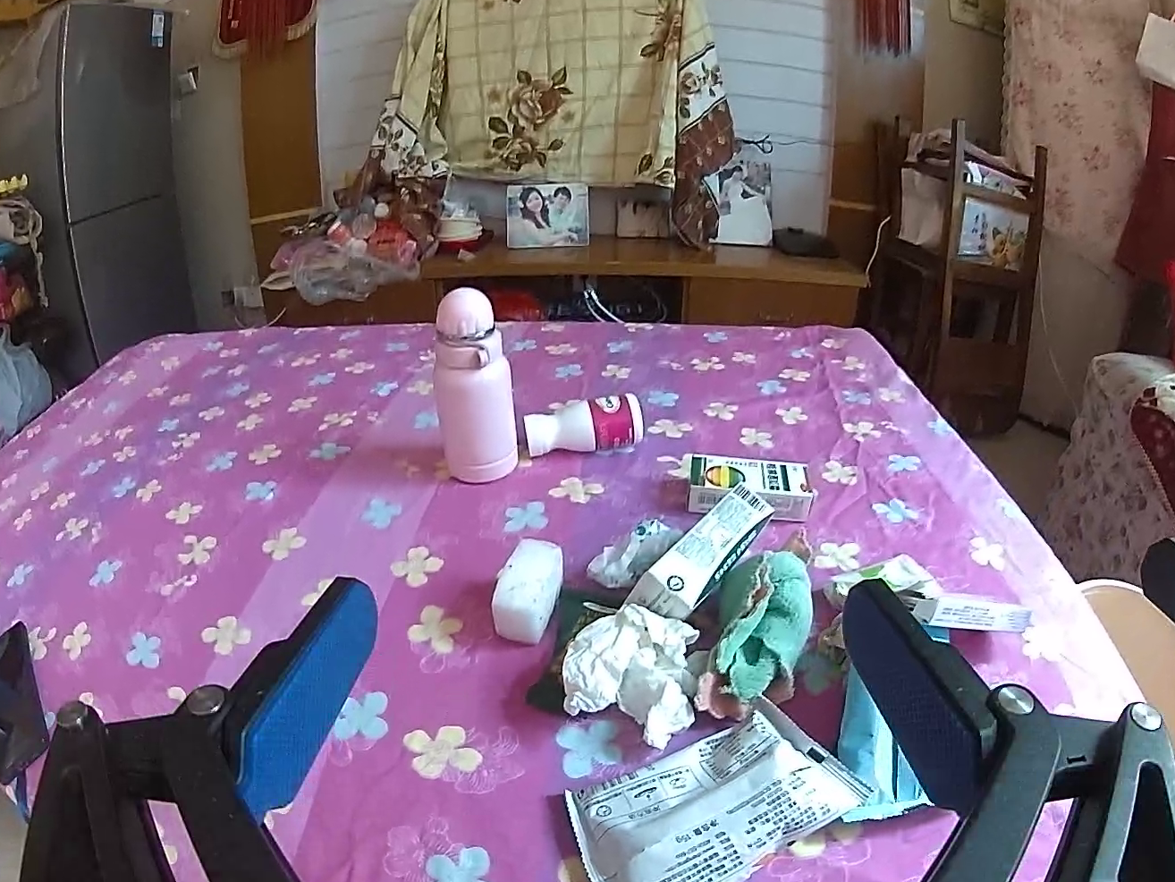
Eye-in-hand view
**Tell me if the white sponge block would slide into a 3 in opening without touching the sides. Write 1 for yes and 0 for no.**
1

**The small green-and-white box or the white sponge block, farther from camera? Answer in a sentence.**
Comparing how far the small green-and-white box and the white sponge block are from the camera, the farther is the small green-and-white box.

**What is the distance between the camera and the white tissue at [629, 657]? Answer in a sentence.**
The distance from the camera to the white tissue at [629, 657] comes out to 11.0 in.

